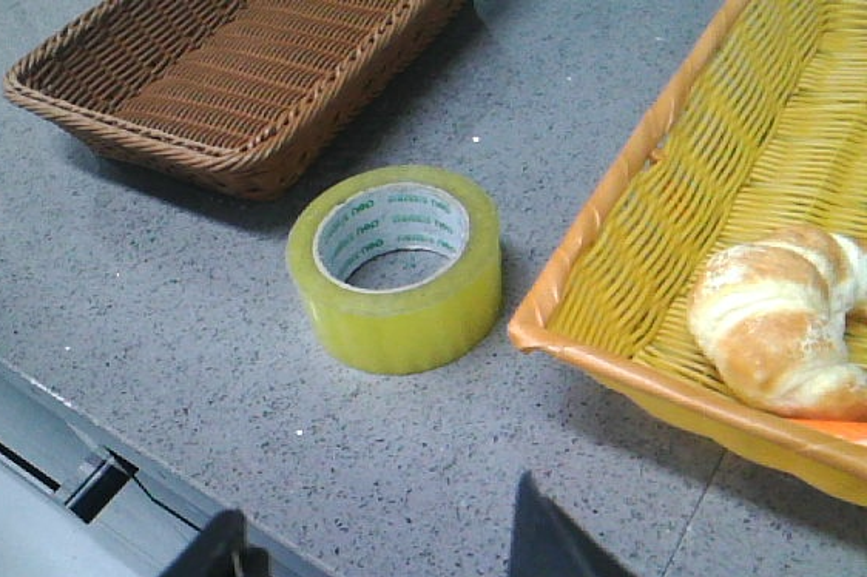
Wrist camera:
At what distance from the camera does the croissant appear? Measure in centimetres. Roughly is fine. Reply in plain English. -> In this image, the depth of the croissant is roughly 31 centimetres.
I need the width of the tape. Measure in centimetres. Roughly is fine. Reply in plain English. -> The tape measures 10 centimetres across.
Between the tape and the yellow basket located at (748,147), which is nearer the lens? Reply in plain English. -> Of the yellow basket located at (748,147) and the tape, the shallower in depth is the tape.
